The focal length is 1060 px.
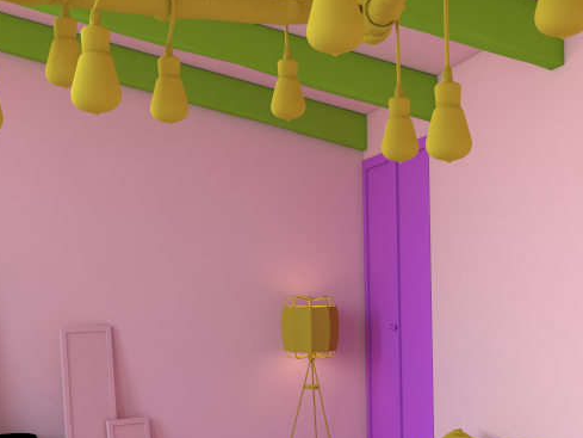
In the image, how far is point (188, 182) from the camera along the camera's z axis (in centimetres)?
845

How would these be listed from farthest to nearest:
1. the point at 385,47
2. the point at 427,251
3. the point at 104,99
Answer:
the point at 427,251
the point at 385,47
the point at 104,99

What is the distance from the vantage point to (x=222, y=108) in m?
8.39

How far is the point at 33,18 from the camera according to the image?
26.4 feet

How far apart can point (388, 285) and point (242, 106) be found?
1826 millimetres

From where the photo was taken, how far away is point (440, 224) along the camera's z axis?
22.5 ft

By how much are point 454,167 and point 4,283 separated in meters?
3.68

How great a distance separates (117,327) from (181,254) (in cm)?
77

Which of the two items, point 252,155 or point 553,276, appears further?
point 252,155

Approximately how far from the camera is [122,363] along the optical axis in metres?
8.27

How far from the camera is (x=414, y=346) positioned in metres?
7.46

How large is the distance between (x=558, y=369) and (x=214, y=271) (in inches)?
150

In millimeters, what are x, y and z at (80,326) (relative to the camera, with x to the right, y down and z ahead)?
(-1656, 842, 8223)

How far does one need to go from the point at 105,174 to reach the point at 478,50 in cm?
339

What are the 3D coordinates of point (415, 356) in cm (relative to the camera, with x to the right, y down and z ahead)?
(87, 96, 743)

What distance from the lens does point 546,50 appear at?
5099mm

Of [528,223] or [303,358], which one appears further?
[303,358]

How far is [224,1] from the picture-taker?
2.89 metres

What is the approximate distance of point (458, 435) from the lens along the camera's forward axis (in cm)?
590

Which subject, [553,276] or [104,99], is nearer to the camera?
[104,99]

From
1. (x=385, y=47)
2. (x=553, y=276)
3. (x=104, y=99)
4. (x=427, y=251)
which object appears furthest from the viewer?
(x=427, y=251)

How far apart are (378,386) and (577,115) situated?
12.8 ft

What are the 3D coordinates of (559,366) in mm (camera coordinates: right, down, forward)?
(1303, 720, 5161)
